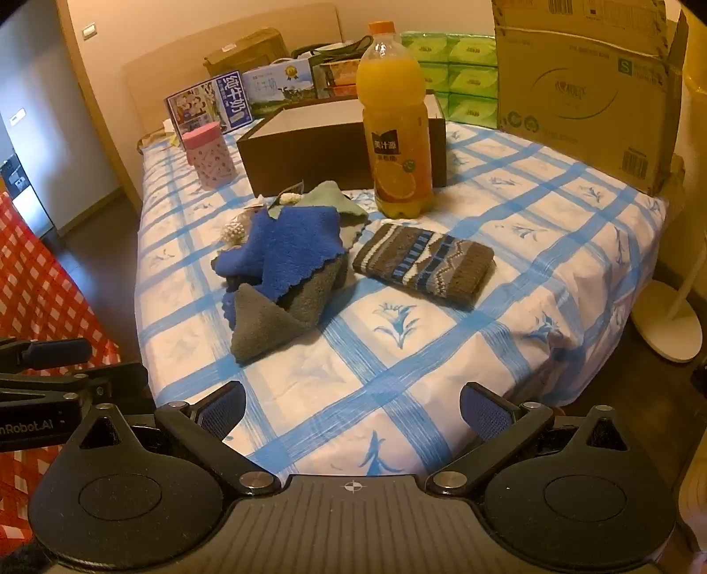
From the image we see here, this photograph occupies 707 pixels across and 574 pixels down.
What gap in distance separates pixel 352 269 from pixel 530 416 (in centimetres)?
32.5

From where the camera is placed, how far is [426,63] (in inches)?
26.14

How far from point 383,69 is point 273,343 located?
1.100ft

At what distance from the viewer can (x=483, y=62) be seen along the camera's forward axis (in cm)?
57.8

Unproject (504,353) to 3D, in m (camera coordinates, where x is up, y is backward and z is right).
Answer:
(-0.044, -0.281, 0.140)

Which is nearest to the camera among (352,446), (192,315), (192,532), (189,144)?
(192,532)

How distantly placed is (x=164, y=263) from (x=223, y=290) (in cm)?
17.0

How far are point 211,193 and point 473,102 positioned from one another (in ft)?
2.16

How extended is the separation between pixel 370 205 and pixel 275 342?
27.8cm

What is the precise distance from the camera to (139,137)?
1416 mm

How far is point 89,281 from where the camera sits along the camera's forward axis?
154.6cm

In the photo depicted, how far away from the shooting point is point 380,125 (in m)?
0.36

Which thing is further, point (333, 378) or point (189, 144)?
point (189, 144)

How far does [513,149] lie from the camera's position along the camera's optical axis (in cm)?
57.8

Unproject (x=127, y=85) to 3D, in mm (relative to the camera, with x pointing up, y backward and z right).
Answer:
(1192, -1165, -1219)

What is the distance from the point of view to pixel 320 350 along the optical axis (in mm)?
315

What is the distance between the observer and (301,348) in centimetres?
32.0

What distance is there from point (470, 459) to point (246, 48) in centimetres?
190.7

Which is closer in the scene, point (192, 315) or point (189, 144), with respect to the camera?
point (192, 315)

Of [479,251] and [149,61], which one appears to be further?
[149,61]

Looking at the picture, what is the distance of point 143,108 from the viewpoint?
129.2cm

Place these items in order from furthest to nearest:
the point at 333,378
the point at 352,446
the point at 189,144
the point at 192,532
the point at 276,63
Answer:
the point at 276,63 > the point at 189,144 > the point at 333,378 > the point at 352,446 > the point at 192,532

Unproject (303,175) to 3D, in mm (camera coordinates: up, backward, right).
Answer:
(218, -518, -82)
